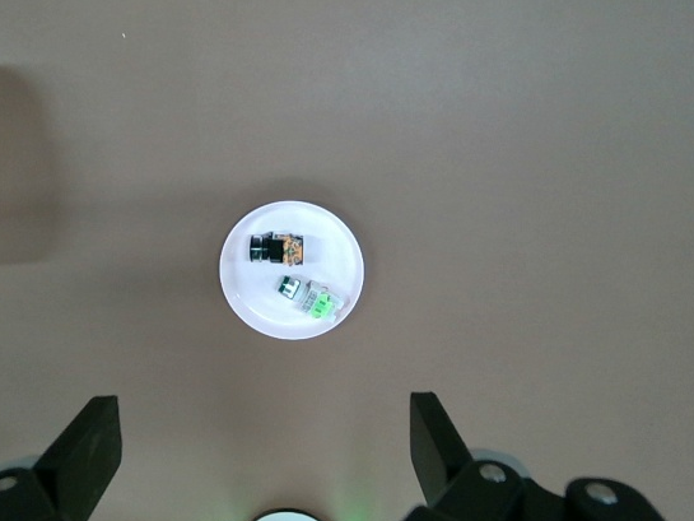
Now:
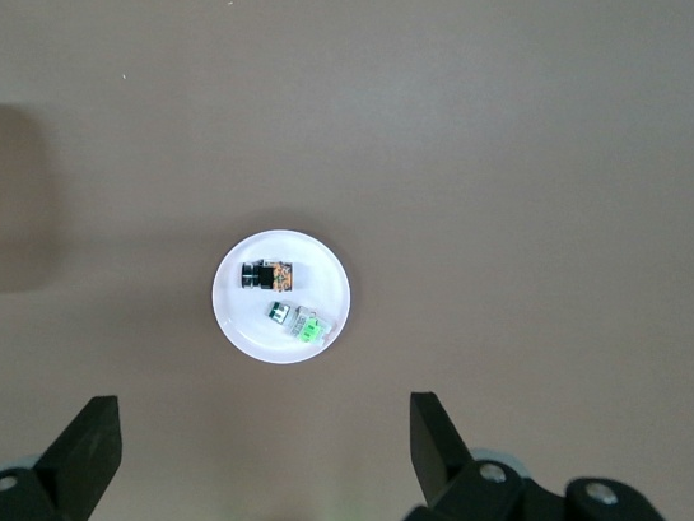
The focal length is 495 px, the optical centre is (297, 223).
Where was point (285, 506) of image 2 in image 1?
[294, 480]
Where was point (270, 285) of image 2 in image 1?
[280, 259]
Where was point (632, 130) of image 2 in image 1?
[675, 95]
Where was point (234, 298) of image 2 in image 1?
[243, 272]
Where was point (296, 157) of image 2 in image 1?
[308, 123]
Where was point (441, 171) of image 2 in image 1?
[463, 139]
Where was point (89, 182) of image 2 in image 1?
[90, 149]
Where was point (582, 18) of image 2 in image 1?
out of view
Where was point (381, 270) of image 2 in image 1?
[397, 244]
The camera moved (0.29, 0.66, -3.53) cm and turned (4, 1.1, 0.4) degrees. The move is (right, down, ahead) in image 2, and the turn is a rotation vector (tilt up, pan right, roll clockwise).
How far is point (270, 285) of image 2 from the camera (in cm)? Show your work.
In image 1: (280, 259)
Lens distortion: small
Without the rotation = (280, 259) rotated by (-4, -1.1, -0.4) degrees = (271, 294)
Parallax in y = 294 − 285 = 9 px, too small to triangulate
Depth by eye ≈ 63.9 cm
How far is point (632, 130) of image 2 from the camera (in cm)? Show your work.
In image 1: (675, 95)
Lens distortion: small
Without the rotation = (675, 95) rotated by (-4, -1.1, -0.4) degrees = (654, 130)
Parallax in x = 654 − 632 = 22 px
Pixels from centre = 654 − 297 = 357 px
Depth = (focal length × move right − pixels from centre × move ahead) ÷ parallax = (495 × 0.29 − 357 × (-3.53)) ÷ 22 = (143.55 − (-1260.21)) ÷ 22 = 1403.76 ÷ 22 = 63.8 cm
